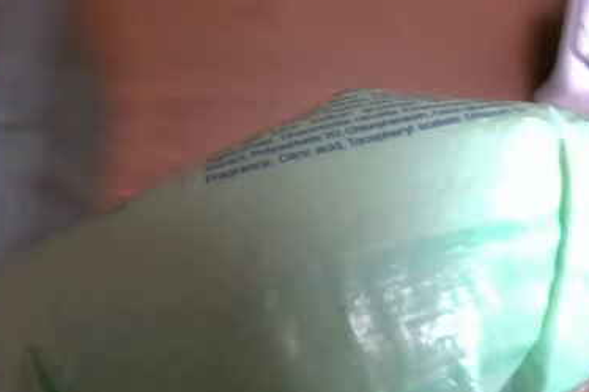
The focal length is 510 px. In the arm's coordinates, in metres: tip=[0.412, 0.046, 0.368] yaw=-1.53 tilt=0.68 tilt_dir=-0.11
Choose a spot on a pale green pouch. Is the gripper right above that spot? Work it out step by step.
Pale green pouch: at (402, 279)
Spot straight below the gripper: (304, 352)
Error right in the image ≈ 0.013 m
Error up in the image ≈ 0.012 m
Image right, in the arm's axes = (cos(yaw), sin(yaw)) = (cos(-1.53), sin(-1.53)) = (0.041, -0.999)
Image up, in the arm's axes = (-sin(yaw), cos(yaw)) = (0.999, 0.041)
Move = error right · image right + error up · image up = 0.013 · (0.041, -0.999) + 0.012 · (0.999, 0.041) = (0.013, -0.012) m
Target = tip + move = (0.412, 0.046) + (0.013, -0.012) = (0.425, 0.034) m
Distance to move = √(0.013² + (-0.012)²) = 0.018 m
Lined up (within 0.02 m)? 0.018 < 0.02, so yes
